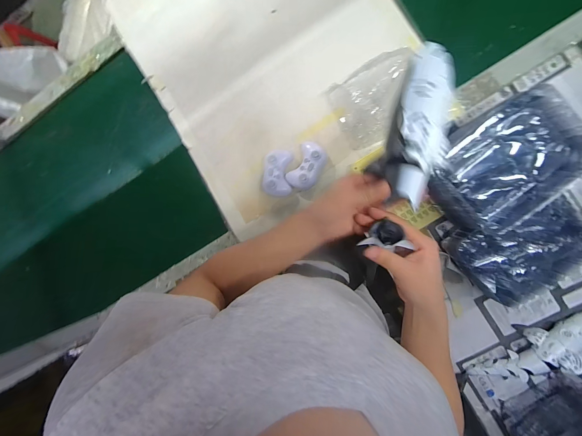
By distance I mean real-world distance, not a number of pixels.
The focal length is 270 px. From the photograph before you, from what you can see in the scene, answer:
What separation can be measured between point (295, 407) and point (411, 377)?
12.9 cm

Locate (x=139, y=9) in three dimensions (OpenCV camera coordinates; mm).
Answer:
(-388, -533, 683)

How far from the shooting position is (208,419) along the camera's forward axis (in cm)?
16.2

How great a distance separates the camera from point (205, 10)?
0.672m

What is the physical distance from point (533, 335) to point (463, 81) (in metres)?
0.573

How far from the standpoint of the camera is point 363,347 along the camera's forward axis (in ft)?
0.809

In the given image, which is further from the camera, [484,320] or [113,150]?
[113,150]

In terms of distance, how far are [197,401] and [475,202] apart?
0.493m

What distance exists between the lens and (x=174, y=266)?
73.3 centimetres

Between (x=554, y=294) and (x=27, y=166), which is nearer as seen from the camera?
(x=554, y=294)

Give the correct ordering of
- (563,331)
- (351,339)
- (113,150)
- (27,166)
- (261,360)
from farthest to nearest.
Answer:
1. (27,166)
2. (113,150)
3. (563,331)
4. (351,339)
5. (261,360)

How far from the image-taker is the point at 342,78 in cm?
63.8

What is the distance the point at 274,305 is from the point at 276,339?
3.5 cm

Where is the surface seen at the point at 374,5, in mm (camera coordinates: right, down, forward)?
(191, -489, 614)

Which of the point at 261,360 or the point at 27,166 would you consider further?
the point at 27,166

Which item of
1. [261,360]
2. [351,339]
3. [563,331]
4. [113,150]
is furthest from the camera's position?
[113,150]

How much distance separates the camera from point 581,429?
0.468 m

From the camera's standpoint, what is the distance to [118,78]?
0.727 meters

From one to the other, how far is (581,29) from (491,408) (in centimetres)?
84.3

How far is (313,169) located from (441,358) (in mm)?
425

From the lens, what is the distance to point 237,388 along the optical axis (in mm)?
180

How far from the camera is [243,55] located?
675 mm

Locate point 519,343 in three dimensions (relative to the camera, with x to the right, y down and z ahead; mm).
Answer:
(515, 283, 601)
